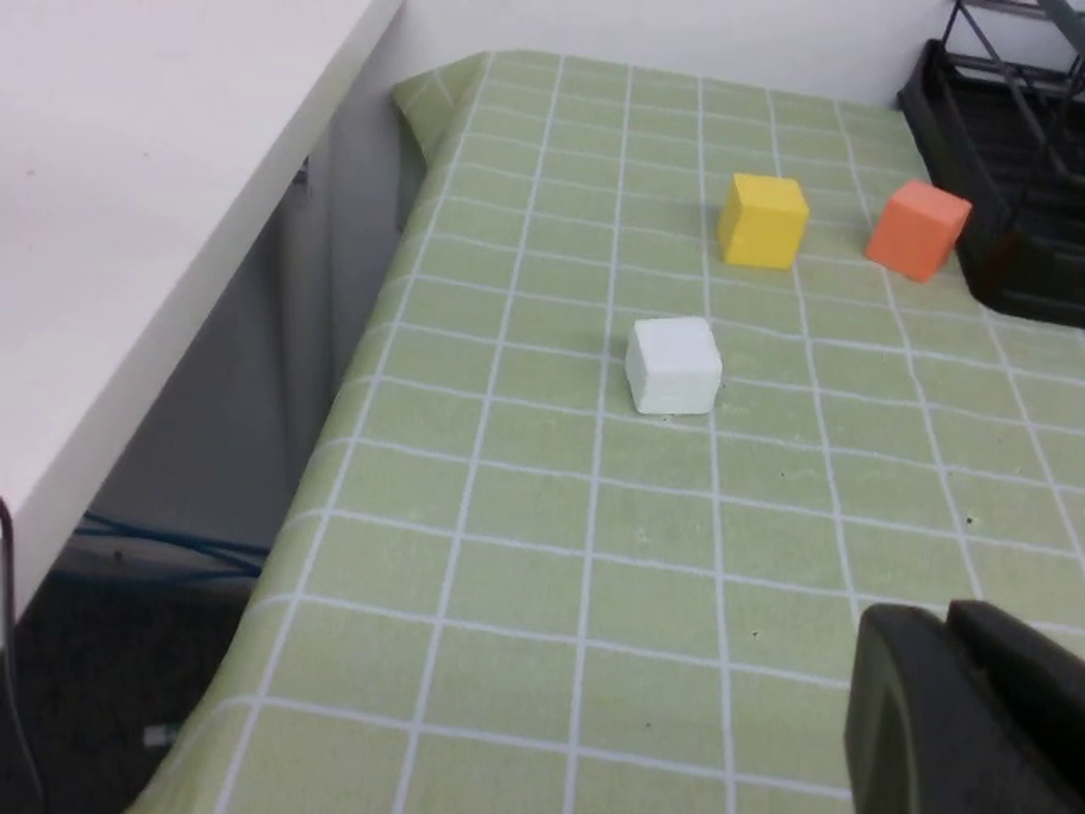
- Would you say the rack @ (x=995, y=126) or the yellow cube @ (x=763, y=221) is farther from the camera?
= rack
- Straight-line distance, the white cube @ (x=672, y=356) to the rack @ (x=995, y=126)? (Unit: mm) Roughly is fine.
= 423
- the yellow cube @ (x=763, y=221) how wide
(Unit: mm) Roughly is fine.
= 46
